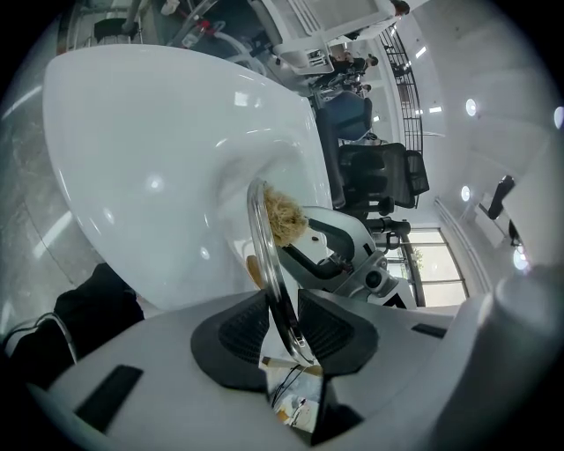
What's the depth to the spot at pixel (264, 125)?
=> 14.6 centimeters
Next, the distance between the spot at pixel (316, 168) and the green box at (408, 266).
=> I can't answer that: there isn't a green box in the photo.
Please identify which of the spot at pixel (231, 136) and the spot at pixel (338, 218) is nearest the camera.
=> the spot at pixel (231, 136)
Based on this photo, what's the distance between the scrubber at (284, 218) and the spot at pixel (392, 288)?
=> 12.8 centimeters
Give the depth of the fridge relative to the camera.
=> I can't see the fridge here.
